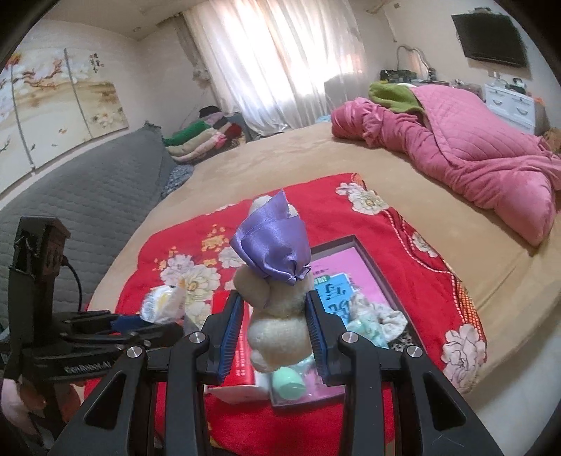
- How much distance separates the camera from the beige plush toy at pixel (277, 316)?
[1] 4.5 in [2] 2.6 in
- [1] 4.5 in
- What's the distance to the packet at pixel (163, 303) from the camera position?
[1] 9.5 in [2] 6.5 in [3] 13.7 in [4] 19.8 in
- [2] 6.5 in
- Give me the depth of the point at (158, 333).
[1] 2.7 in [2] 5.8 in [3] 1.3 in
- [2] 5.8 in
- Is distance camera to the point at (282, 247) smaller than 2 in?
[1] Yes [2] No
- [2] No
- the depth at the point at (300, 237)?
[1] 10.1 in [2] 4.6 in [3] 2.1 in [4] 22.3 in
- [2] 4.6 in
- What's the depth of the point at (274, 64) in this frame?
[1] 150.8 in [2] 80.2 in
- [2] 80.2 in
- Depth to the point at (268, 94), please.
[1] 89.5 in [2] 141.4 in [3] 223.5 in
- [1] 89.5 in
- I need to know if the point at (390, 226) is closer than 40 in to the camera.
[1] No [2] Yes
- [2] Yes
